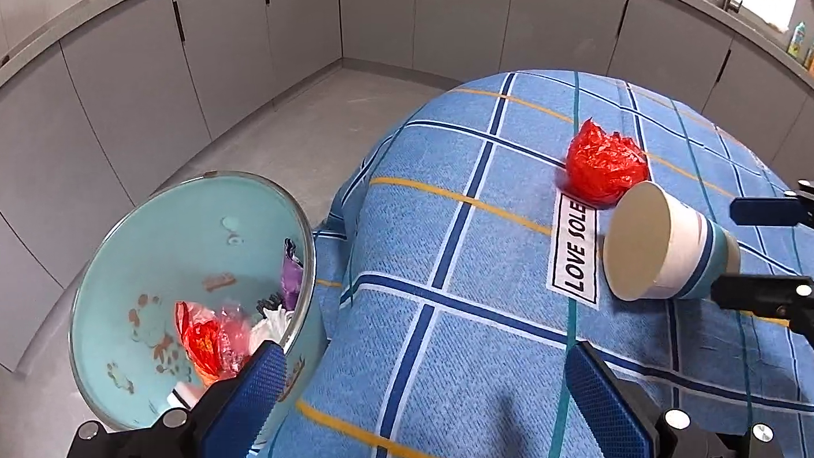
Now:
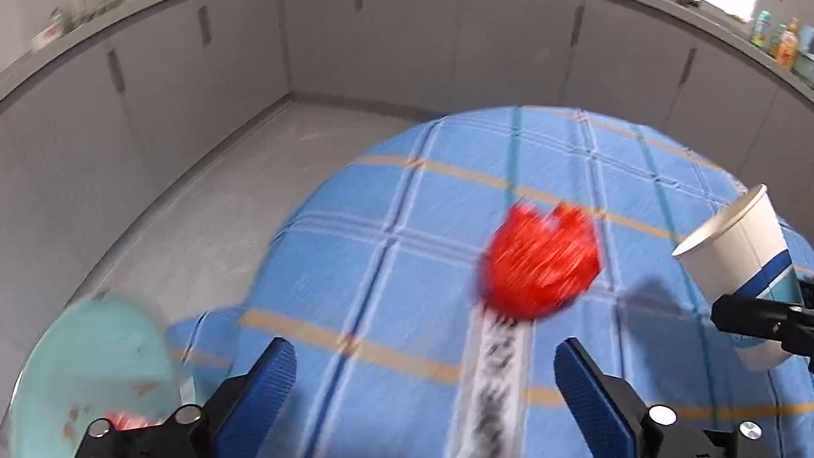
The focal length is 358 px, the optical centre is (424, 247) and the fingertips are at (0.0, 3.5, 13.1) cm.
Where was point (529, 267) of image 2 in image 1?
[599, 160]
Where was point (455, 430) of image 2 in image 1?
[551, 266]
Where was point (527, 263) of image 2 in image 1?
[598, 157]
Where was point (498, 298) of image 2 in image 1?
[576, 182]
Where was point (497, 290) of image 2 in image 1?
[576, 176]
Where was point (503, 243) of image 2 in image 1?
[579, 145]
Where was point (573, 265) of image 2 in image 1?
[631, 163]
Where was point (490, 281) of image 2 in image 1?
[567, 174]
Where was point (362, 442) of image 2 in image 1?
[485, 261]
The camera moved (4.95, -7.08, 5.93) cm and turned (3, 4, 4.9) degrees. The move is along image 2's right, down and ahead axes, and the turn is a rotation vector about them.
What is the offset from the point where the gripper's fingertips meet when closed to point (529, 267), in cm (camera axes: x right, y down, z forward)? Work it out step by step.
Match in image 1: (599, 160)
Lens distortion: too large to triangulate
Estimated depth ≈ 18.2 cm
Right of the camera ≈ 5.5 cm
Down from the camera ≈ 1.0 cm
Offset = (right, down, depth) - fingertips = (5.5, 1.0, 18.2) - (0.0, 3.5, 13.1) = (5.5, -2.5, 5.1) cm
Between the fingers? no
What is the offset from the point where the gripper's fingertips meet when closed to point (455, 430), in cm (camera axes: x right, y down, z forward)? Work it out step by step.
Match in image 1: (551, 266)
Lens distortion: too large to triangulate
Estimated depth ≈ 15.5 cm
Right of the camera ≈ 1.5 cm
Down from the camera ≈ 8.8 cm
Offset = (right, down, depth) - fingertips = (1.5, 8.8, 15.5) - (0.0, 3.5, 13.1) = (1.5, 5.3, 2.4) cm
Between the fingers? no
